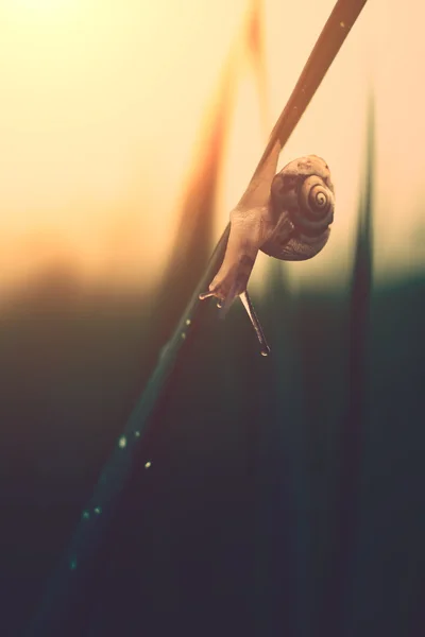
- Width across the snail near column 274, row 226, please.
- I'd estimate 1.0 centimetres.
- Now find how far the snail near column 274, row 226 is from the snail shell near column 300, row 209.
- Roughly 0.3 centimetres.
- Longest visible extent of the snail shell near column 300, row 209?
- It's 1.2 centimetres long.
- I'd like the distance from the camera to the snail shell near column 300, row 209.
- Depth: 9.8 centimetres.
